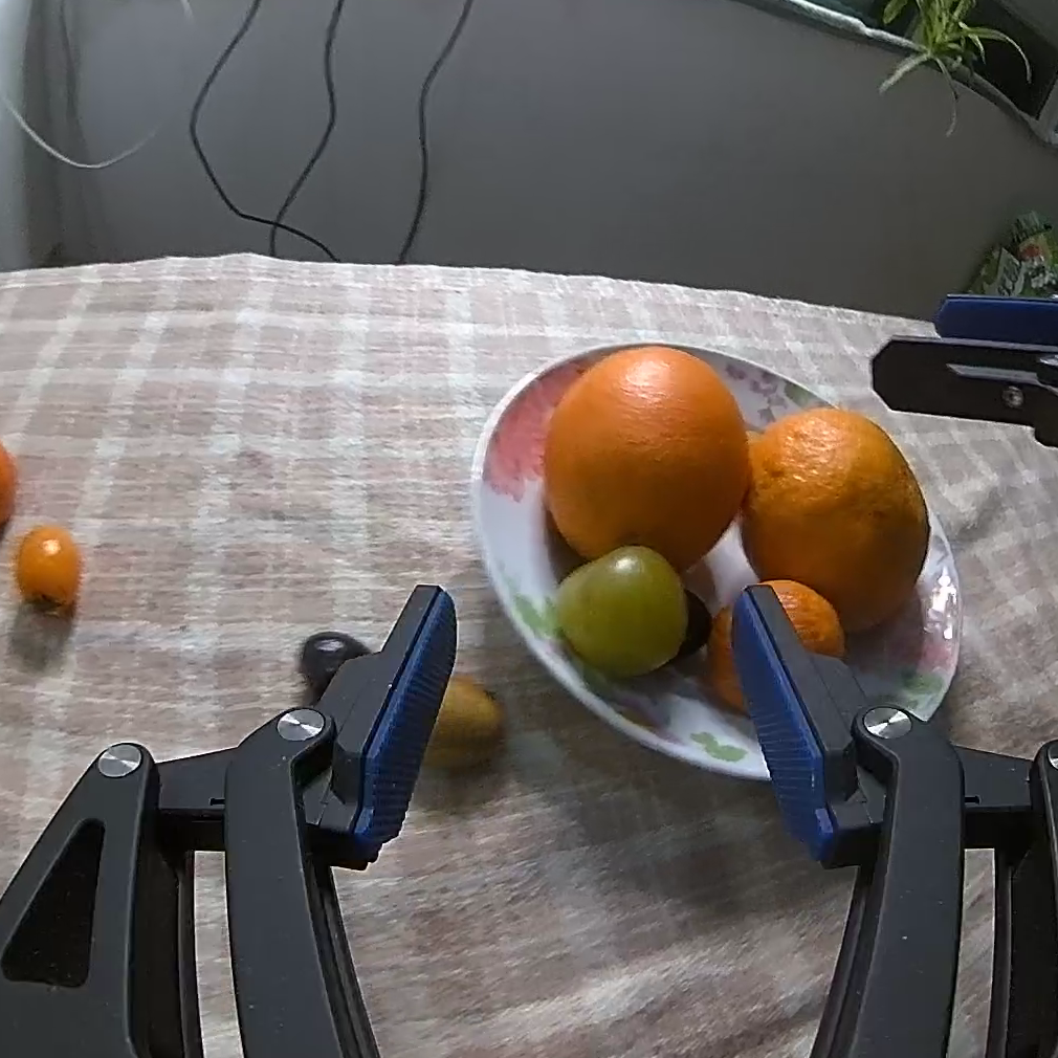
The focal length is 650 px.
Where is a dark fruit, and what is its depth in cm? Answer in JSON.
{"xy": [324, 652], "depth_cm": 15.1}
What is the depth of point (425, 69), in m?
0.463
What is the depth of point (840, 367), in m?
0.362
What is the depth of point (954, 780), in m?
0.062
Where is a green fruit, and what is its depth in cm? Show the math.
Position in the image: (620, 609)
Edge pixels: (567, 641), (682, 587)
Apparent span = √((682 - 567)² + (641 - 587)²) = 127 px
Real span ≈ 3.1 cm
Depth = focal length × real span / apparent span = 650 × 3.1 / 127 = 15.9 cm
